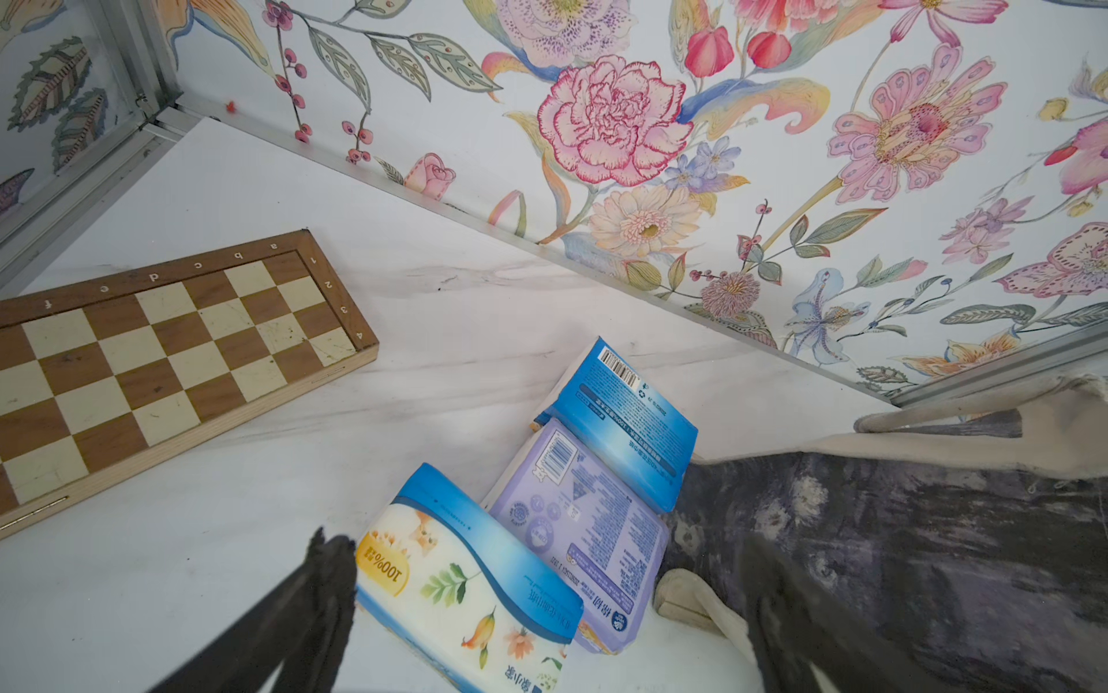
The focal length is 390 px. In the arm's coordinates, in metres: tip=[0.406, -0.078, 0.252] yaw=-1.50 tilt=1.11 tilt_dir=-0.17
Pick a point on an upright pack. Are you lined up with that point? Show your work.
Upright pack: pixel (468, 588)
Spot straight below the gripper: (430, 589)
Offset right in the image ≈ 0.021 m
Offset up in the image ≈ 0.002 m
Image right, in the arm's axes = (cos(yaw), sin(yaw)) = (cos(-1.50), sin(-1.50)) = (0.071, -0.997)
Image up, in the arm's axes = (-sin(yaw), cos(yaw)) = (0.997, 0.071)
Move = offset right · image right + offset up · image up = 0.021 · (0.071, -0.997) + 0.002 · (0.997, 0.071) = (0.003, -0.021) m
New position = tip + move = (0.406, -0.078) + (0.003, -0.021) = (0.409, -0.099) m
Distance to move = √(0.003² + (-0.021)²) = 0.021 m
Lined up (within 0.02 m)? 0.021 ≥ 0.02, so no
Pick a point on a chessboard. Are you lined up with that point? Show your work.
Chessboard: pixel (168, 360)
Spot straight below the gripper: (430, 589)
Offset right in the image ≈ -0.177 m
Offset up in the image ≈ 0.120 m
Image right, in the arm's axes = (cos(yaw), sin(yaw)) = (cos(-1.50), sin(-1.50)) = (0.071, -0.997)
Image up, in the arm's axes = (-sin(yaw), cos(yaw)) = (0.997, 0.071)
Move = offset right · image right + offset up · image up = -0.177 · (0.071, -0.997) + 0.120 · (0.997, 0.071) = (0.107, 0.185) m
New position = tip + move = (0.406, -0.078) + (0.107, 0.185) = (0.513, 0.107) m
Distance to move = √(0.107² + 0.185²) = 0.214 m
Lined up (within 0.02 m)? 0.214 ≥ 0.02, so no
